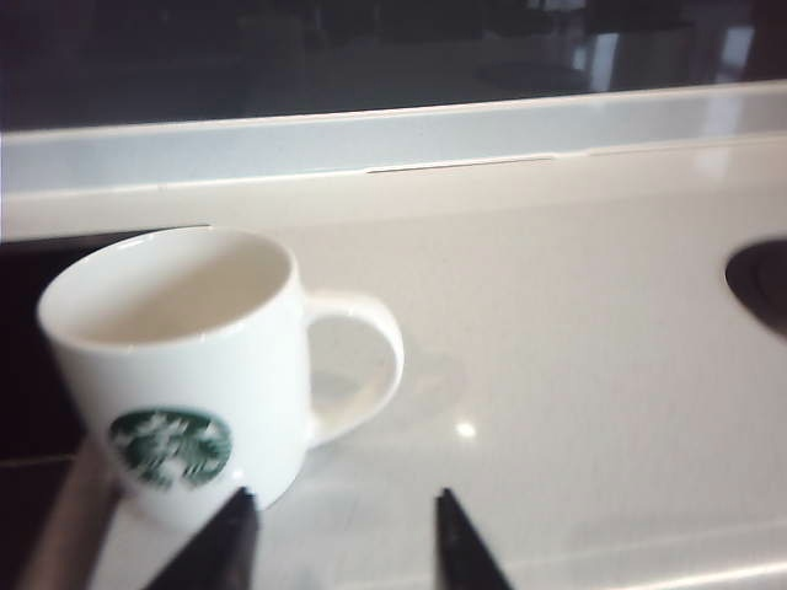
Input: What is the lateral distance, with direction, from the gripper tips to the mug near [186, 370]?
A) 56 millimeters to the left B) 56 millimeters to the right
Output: A)
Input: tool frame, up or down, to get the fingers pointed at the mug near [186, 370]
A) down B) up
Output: A)
